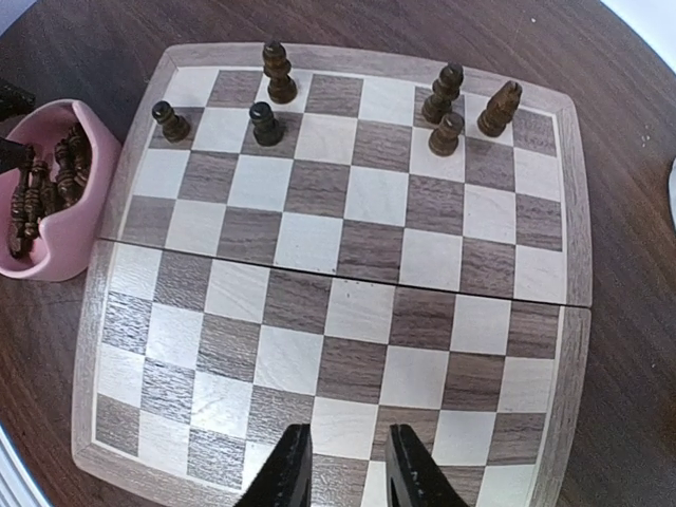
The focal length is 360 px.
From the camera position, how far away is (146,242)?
17.5 cm

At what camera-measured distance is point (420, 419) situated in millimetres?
158

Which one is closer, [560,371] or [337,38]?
[560,371]

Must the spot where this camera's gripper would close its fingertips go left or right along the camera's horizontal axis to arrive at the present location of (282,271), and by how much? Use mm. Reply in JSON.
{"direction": "left", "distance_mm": 31}

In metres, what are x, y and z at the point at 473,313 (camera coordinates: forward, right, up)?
(0.168, 0.064, -0.031)

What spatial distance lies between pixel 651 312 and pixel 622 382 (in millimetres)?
57

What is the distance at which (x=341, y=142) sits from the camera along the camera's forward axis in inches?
7.36

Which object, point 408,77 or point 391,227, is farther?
point 408,77

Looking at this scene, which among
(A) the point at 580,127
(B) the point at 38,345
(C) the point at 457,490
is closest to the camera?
(C) the point at 457,490

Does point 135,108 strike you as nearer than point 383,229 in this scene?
No

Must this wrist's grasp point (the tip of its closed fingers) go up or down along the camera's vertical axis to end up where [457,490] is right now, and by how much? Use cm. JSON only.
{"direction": "down", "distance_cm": 6.9}

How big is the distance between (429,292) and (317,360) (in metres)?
0.063

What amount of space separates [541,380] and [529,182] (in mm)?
109

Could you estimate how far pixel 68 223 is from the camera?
0.156 meters

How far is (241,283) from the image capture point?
6.73 inches

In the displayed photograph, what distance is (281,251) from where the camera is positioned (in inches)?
6.86

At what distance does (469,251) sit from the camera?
174 millimetres

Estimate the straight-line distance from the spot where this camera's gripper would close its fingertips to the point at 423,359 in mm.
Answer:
80

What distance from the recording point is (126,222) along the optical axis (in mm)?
178

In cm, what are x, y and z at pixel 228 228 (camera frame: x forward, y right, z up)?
(17.7, -5.8, 1.1)

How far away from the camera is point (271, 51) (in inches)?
6.16

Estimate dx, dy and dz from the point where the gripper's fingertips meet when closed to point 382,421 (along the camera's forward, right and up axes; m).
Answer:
(0.066, 0.017, -0.027)

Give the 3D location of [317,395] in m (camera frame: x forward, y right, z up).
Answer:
(0.161, -0.012, -0.069)

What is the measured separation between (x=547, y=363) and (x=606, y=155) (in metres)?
0.169

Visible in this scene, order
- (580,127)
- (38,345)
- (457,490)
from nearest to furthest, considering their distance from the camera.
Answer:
(457,490), (38,345), (580,127)

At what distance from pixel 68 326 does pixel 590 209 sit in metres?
0.366

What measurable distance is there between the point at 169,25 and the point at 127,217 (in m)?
0.186
